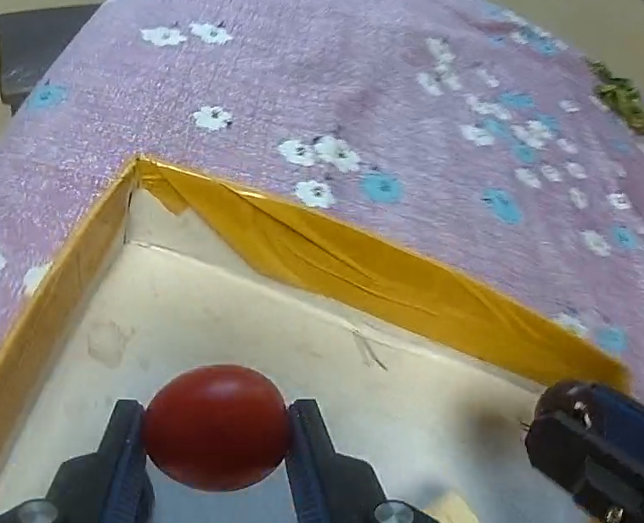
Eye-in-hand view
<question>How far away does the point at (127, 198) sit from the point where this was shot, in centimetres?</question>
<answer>Approx. 16.8 centimetres.</answer>
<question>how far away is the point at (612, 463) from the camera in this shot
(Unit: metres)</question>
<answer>Approx. 0.117 metres.</answer>
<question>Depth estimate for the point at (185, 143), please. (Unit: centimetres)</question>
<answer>Approx. 24.2 centimetres.</answer>
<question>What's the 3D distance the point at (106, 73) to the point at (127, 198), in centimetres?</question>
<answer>Approx. 12.6 centimetres.</answer>
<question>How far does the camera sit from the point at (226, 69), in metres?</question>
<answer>Approx. 0.288 metres.</answer>
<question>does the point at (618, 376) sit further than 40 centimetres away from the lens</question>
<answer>No.</answer>
